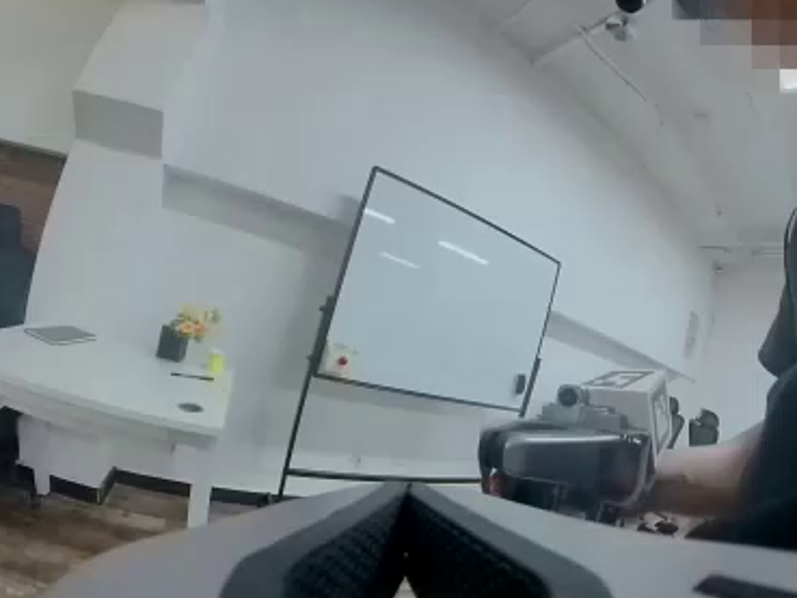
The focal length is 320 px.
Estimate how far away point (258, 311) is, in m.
1.40
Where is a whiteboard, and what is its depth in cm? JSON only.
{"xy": [439, 311], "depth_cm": 143.5}
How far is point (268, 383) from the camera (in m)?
1.45
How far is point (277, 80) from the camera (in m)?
1.15
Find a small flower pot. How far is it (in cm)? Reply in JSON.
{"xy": [171, 350], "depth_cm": 102.2}
